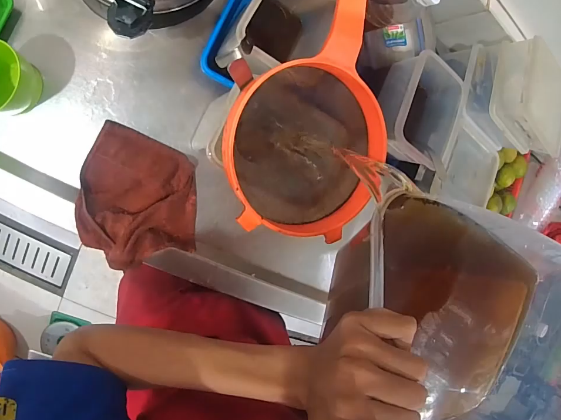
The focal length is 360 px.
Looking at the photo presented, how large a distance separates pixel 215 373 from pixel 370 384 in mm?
137

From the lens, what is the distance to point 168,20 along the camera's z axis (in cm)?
43.8

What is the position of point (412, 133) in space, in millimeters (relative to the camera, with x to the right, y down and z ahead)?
(207, -115, 523)

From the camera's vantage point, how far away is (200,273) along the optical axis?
540 mm

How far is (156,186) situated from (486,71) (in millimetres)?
550

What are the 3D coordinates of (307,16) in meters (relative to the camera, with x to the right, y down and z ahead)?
(0.048, -0.272, 0.459)

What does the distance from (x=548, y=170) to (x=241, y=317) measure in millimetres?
747

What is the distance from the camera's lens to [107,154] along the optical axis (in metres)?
0.458

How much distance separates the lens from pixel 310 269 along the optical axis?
24.15 inches

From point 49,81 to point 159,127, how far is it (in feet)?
0.586

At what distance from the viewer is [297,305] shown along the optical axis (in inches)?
23.86

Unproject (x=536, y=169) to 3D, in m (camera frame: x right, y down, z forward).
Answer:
(0.626, -0.086, 0.702)

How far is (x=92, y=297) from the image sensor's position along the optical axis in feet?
4.485

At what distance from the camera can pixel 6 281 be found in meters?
1.191

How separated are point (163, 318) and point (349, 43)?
463 mm

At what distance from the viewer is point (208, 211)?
1.751 feet

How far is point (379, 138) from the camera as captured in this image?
0.382 metres
